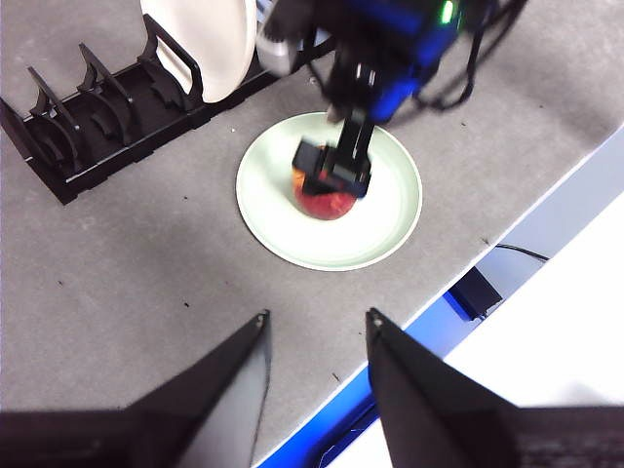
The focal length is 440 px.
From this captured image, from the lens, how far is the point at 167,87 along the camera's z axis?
0.528m

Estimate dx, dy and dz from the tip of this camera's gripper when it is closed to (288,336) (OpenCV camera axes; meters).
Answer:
(-0.031, 0.069, 0.302)

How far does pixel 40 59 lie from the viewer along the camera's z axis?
0.558 meters

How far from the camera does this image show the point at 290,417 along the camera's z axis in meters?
0.394

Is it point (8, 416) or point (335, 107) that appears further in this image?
point (335, 107)

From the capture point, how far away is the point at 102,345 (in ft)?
1.350

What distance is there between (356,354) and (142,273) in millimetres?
226

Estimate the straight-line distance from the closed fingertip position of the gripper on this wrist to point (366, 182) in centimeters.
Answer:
28.6

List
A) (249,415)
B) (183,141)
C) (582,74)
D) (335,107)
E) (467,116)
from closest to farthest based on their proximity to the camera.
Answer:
(249,415) → (335,107) → (183,141) → (467,116) → (582,74)

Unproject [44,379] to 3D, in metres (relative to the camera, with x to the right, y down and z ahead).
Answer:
(-0.245, 0.129, 0.396)

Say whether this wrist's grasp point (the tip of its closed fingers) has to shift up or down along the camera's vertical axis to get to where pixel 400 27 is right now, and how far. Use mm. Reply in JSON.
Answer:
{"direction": "up", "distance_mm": 162}

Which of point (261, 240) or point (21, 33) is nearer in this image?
point (261, 240)

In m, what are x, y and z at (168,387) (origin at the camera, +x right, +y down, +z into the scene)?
(-0.029, 0.030, 0.086)

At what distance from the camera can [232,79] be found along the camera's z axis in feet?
1.576

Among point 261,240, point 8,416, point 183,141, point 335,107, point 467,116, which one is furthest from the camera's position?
point 467,116

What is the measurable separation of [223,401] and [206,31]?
498 millimetres

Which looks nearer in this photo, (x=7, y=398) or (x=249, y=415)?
(x=249, y=415)

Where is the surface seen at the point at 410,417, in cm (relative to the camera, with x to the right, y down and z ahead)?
(1.9, 3.8, 9.2)

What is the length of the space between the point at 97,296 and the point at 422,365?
16.28 inches

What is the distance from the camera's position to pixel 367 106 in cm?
35.8

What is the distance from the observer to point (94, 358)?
0.406 meters

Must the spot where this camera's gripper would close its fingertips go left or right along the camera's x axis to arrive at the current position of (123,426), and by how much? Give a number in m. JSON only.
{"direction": "left", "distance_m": 0.025}

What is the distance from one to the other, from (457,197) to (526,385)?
0.207 m

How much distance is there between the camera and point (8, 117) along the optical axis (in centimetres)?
43.0

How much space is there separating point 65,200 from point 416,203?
372 millimetres

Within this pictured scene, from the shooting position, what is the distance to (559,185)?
0.528m

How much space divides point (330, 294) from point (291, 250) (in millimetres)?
61
